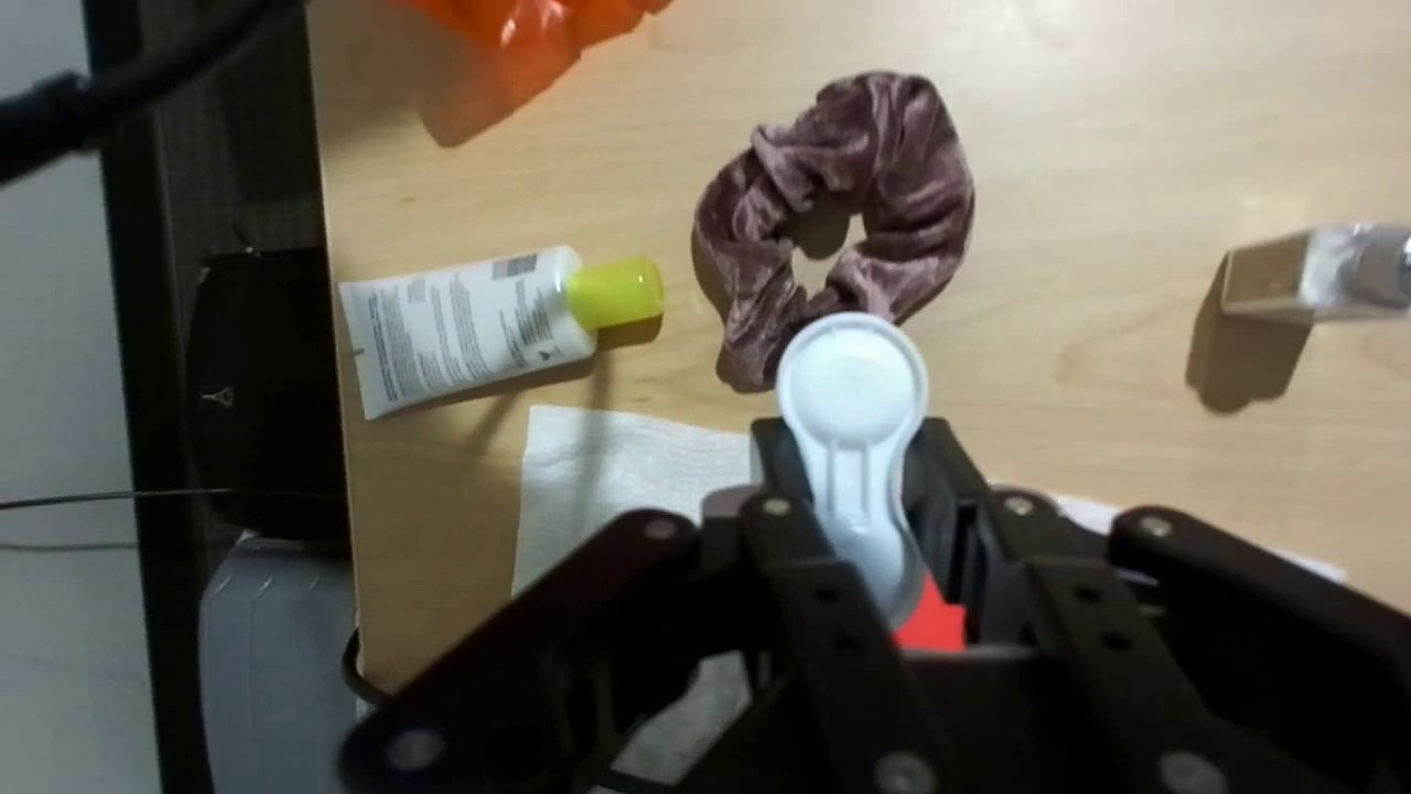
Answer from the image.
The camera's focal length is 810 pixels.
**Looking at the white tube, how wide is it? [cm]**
4.3cm

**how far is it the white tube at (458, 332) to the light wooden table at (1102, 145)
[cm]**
23.2cm

